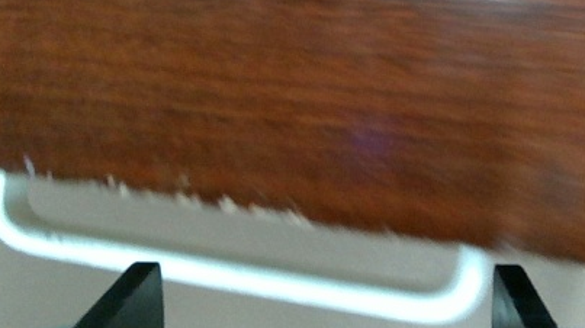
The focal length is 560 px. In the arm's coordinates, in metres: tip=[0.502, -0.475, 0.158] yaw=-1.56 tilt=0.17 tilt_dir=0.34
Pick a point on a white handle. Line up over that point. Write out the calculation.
White handle: at (21, 228)
Going straight down, the gripper lands at: (333, 278)
Error right in the picture ≈ -0.102 m
Error up in the picture ≈ 0.017 m
Picture right, in the arm's axes = (cos(yaw), sin(yaw)) = (cos(-1.56), sin(-1.56)) = (0.011, -1.000)
Picture up, in the arm's axes = (-sin(yaw), cos(yaw)) = (1.000, 0.011)
Move = error right × picture right + error up × picture up = -0.102 × (0.011, -1.000) + 0.017 × (1.000, 0.011) = (0.016, 0.102) m
Target = tip + move = (0.502, -0.475) + (0.016, 0.102) = (0.518, -0.373) m
Length of the move = √(0.016² + 0.102²) = 0.103 m
Lined up before moving (within 0.02 m)? 0.103 ≥ 0.02, so no
